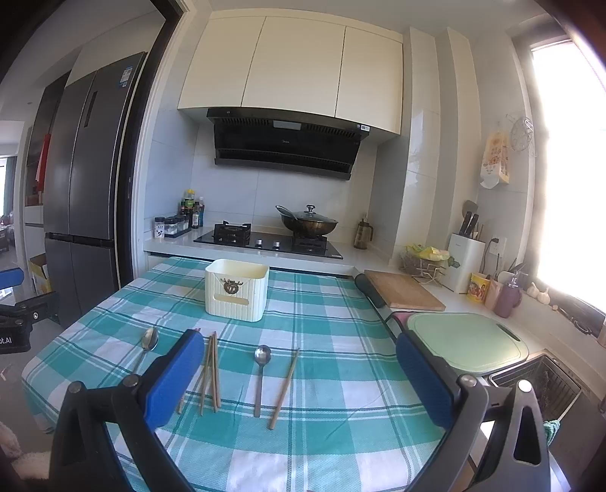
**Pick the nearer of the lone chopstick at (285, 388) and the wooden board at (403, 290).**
the lone chopstick

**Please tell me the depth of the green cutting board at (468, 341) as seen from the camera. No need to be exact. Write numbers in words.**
forty-six centimetres

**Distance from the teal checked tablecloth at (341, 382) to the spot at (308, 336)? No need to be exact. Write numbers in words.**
seventeen centimetres

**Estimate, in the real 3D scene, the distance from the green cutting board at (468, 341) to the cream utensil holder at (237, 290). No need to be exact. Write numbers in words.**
sixty-two centimetres

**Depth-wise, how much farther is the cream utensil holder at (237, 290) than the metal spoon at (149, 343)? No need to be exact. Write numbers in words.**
seventeen centimetres

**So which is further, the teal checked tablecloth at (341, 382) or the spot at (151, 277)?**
the spot at (151, 277)

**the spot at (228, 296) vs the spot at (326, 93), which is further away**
the spot at (326, 93)

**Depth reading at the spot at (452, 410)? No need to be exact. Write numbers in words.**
six centimetres

